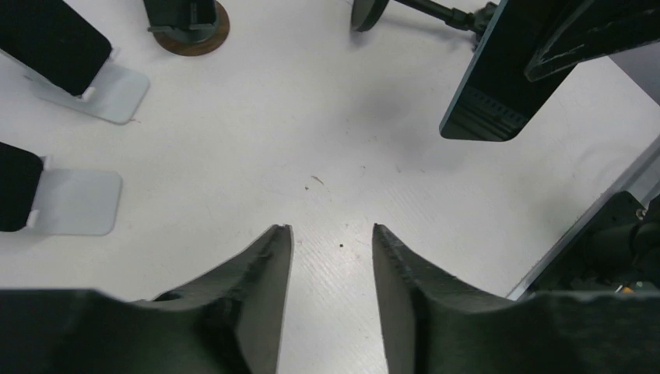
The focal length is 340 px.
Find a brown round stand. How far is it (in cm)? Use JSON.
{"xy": [180, 48], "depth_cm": 40.2}
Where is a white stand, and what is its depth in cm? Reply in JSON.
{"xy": [76, 198], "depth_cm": 33.8}
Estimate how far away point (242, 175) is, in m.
0.373
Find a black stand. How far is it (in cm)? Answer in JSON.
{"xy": [367, 17], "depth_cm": 40.6}
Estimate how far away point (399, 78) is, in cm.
44.3
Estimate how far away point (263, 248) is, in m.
0.112
